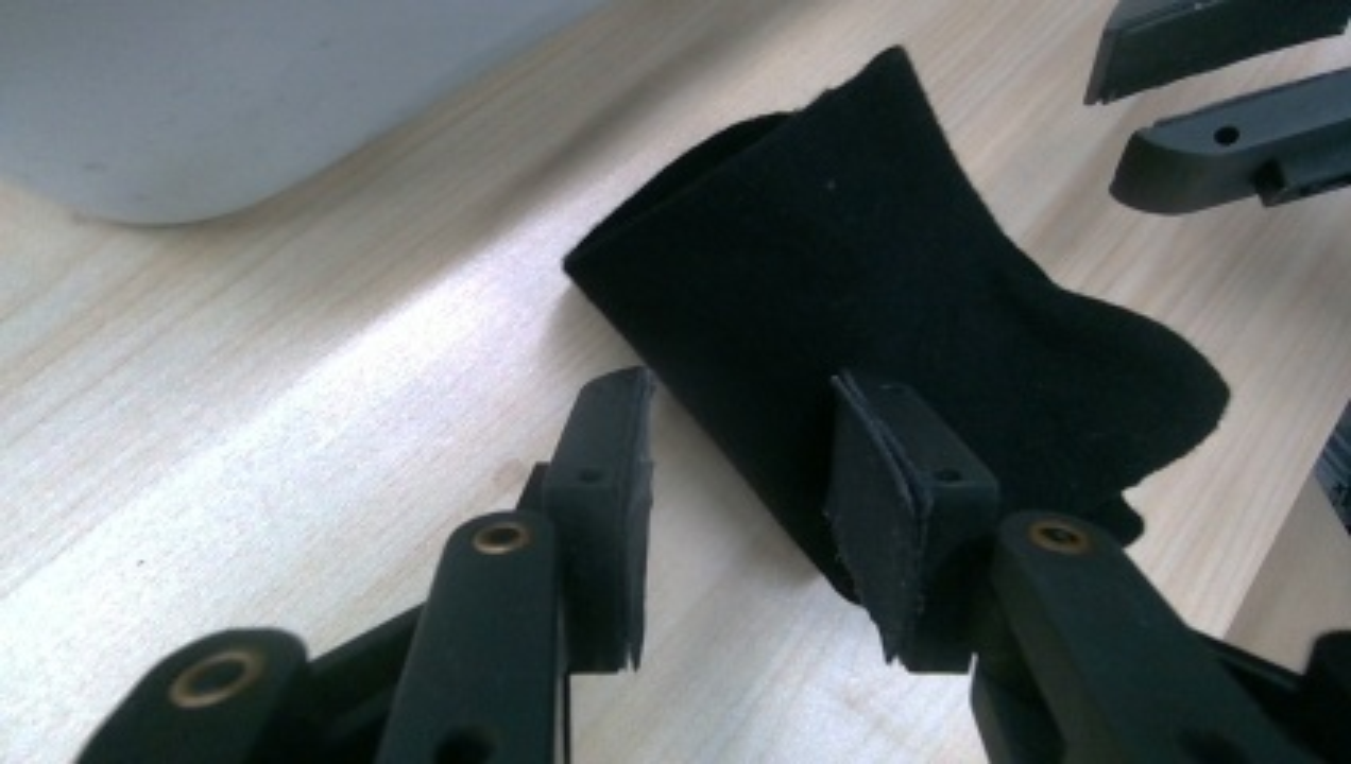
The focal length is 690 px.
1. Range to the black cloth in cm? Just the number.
10.6
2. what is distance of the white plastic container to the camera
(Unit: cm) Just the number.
8.1
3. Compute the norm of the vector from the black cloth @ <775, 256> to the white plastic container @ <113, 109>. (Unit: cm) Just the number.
8.7
